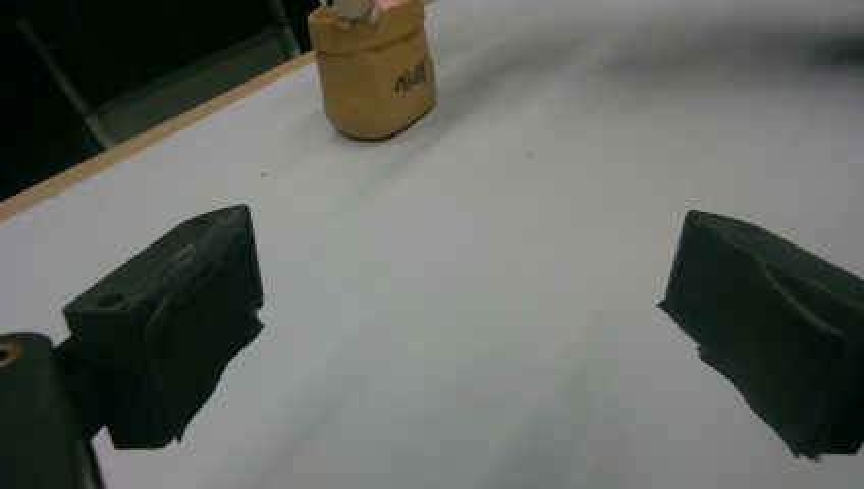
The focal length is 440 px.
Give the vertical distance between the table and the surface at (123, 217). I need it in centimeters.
0.0 cm

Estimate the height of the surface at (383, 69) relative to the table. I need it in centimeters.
4.7 cm

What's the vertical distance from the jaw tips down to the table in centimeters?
6.9 cm

